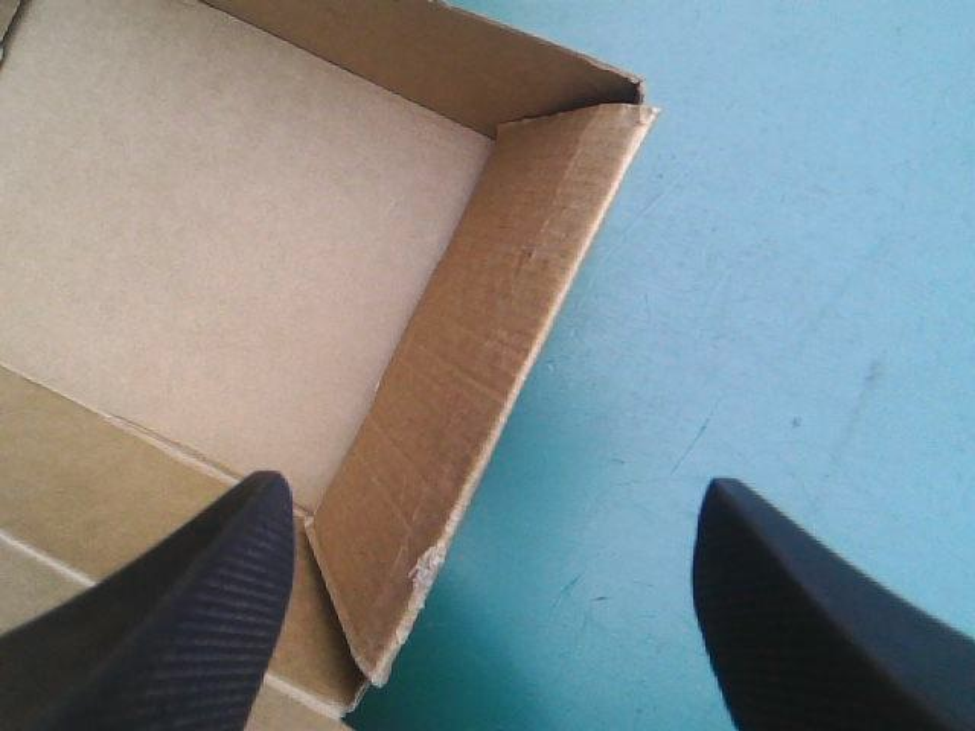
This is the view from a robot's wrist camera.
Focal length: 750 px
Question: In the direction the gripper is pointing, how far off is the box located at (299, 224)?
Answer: 20.9 cm

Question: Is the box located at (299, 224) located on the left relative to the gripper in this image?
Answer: yes

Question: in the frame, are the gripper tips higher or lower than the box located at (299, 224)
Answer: lower

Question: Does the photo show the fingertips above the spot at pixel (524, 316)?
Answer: no

